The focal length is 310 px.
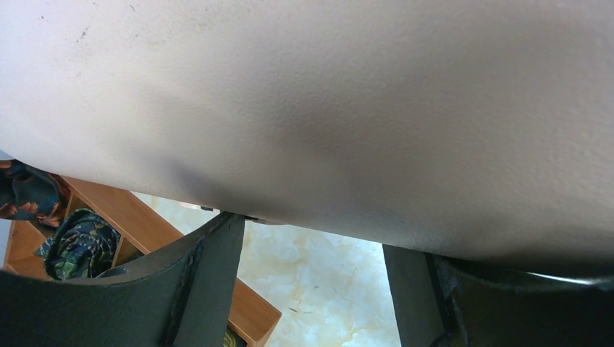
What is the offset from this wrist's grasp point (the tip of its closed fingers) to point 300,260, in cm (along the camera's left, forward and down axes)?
(1.1, 14.4, 6.2)

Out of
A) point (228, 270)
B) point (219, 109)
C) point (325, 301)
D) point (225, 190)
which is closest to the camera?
point (219, 109)

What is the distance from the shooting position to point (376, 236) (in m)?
0.084

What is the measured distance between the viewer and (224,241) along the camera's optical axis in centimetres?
11.5

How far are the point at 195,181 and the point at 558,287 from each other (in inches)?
3.53

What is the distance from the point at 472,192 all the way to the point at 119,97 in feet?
0.285

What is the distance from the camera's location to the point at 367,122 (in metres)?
0.060

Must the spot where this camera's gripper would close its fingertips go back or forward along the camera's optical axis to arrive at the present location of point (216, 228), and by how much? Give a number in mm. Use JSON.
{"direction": "back", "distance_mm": 40}

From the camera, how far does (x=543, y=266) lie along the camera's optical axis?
69mm

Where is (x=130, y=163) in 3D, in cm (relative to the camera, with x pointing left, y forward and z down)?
(6.0, 10.3, -0.3)

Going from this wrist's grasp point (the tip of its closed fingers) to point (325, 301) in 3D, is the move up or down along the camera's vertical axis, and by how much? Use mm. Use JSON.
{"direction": "down", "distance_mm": 99}

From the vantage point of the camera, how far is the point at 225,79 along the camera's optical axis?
0.065 metres

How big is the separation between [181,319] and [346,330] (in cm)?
24.2

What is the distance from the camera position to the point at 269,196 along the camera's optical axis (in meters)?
0.089

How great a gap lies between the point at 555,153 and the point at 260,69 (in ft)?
0.179

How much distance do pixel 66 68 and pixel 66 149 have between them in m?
0.046

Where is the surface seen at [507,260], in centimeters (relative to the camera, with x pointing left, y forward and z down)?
(-4.5, 7.2, 2.0)

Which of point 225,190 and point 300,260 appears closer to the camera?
point 225,190

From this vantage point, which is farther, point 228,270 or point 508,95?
point 228,270

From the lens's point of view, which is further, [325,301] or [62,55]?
[325,301]

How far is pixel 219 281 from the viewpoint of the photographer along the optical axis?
0.353ft

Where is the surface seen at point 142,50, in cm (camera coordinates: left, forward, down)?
(3.7, 6.7, -2.7)

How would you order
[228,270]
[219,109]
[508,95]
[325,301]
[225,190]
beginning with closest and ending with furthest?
[508,95] → [219,109] → [225,190] → [228,270] → [325,301]

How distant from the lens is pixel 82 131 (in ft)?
0.323

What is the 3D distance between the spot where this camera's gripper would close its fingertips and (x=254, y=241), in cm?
17.7

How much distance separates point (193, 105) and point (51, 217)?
367mm

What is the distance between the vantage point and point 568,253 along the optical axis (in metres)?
0.064
